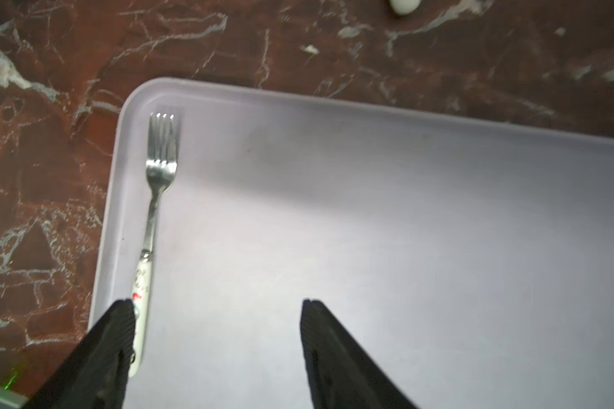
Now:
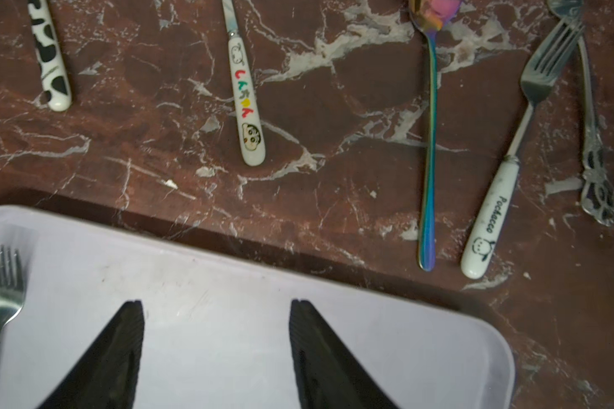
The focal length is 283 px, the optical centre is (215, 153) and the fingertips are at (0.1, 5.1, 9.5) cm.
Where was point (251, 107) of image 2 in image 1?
out of view
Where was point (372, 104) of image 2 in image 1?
out of view
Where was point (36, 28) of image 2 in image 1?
out of view
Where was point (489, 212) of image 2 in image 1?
out of view
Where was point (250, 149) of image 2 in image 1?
out of view
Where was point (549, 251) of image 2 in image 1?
out of view
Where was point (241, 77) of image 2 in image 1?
out of view
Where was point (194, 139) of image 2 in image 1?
[334, 0]
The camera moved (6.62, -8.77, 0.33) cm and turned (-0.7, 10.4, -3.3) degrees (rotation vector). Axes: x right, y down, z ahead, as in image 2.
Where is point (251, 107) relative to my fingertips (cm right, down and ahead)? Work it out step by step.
In image 1: out of view, so can't triangulate
Depth by eye: about 19.1 cm
Right of the camera: about 2.4 cm
Down from the camera: about -2.9 cm
Offset = (right, down, depth) - fingertips = (2.4, -2.9, 19.1) - (0.1, 5.1, 9.5) = (2.3, -8.0, 9.6) cm
If I closed now, would that point be between the fingertips? no
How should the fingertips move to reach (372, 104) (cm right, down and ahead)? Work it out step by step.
In image 1: out of view, so can't triangulate
Depth by eye: about 20.3 cm
Right of the camera: about 11.3 cm
Down from the camera: about -3.3 cm
Offset = (right, down, depth) - fingertips = (11.3, -3.3, 20.3) - (0.1, 5.1, 9.5) = (11.2, -8.4, 10.8) cm
If I closed now, would that point be between the fingertips? no
